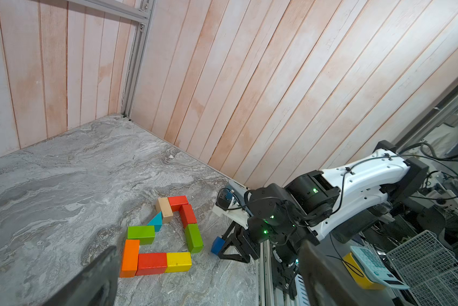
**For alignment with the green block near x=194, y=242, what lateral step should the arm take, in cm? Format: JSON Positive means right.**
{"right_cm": -3.5}

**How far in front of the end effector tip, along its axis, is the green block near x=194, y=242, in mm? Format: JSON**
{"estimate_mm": 244}

